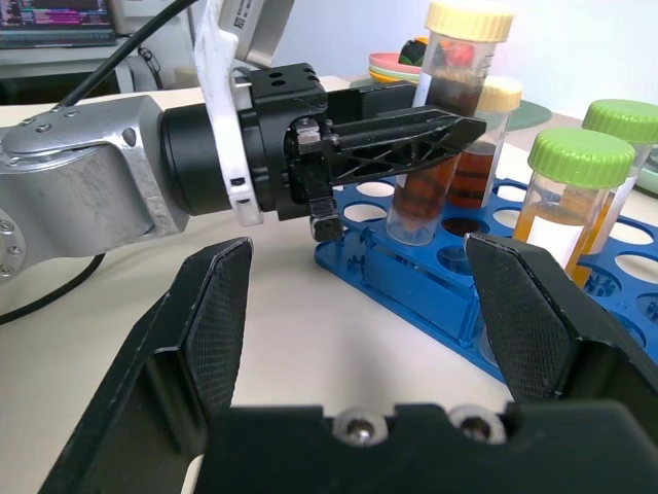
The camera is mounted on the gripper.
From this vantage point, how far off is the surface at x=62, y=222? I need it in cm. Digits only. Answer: 15.0
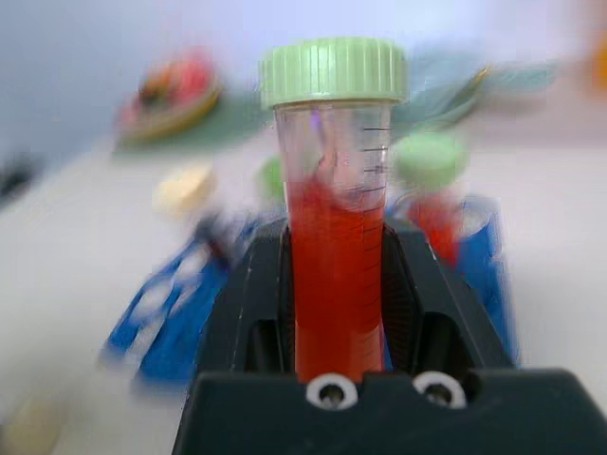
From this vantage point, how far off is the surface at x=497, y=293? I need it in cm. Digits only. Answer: 20.2
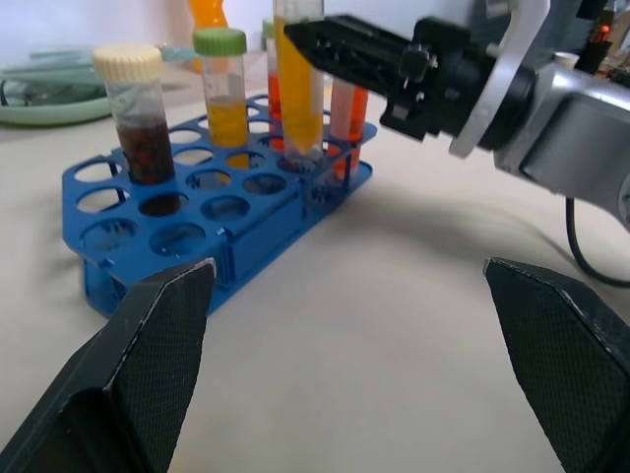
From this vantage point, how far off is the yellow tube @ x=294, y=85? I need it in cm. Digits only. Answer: 23.0
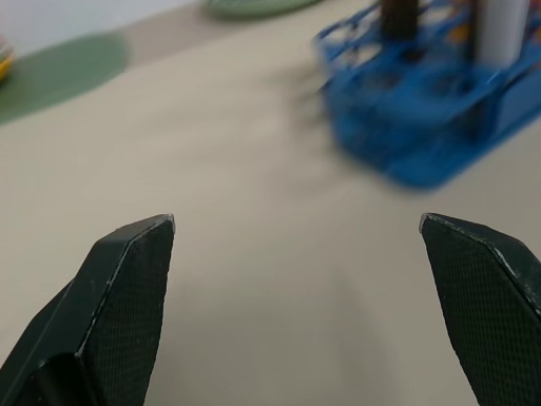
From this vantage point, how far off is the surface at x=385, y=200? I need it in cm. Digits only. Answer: 21.7
